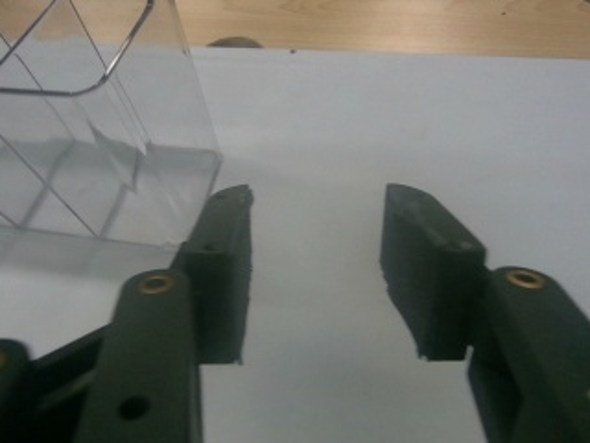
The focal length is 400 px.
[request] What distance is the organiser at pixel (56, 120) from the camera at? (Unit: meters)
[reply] Roughly 0.123 meters
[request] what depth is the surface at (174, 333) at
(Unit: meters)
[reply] Roughly 0.062 meters
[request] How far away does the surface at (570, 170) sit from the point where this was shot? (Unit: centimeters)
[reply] Roughly 18.7 centimeters
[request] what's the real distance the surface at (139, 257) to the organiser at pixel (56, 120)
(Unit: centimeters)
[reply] Roughly 7.2 centimeters
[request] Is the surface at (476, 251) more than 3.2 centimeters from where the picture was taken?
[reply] Yes
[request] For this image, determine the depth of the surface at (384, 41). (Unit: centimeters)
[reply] Roughly 28.0 centimeters
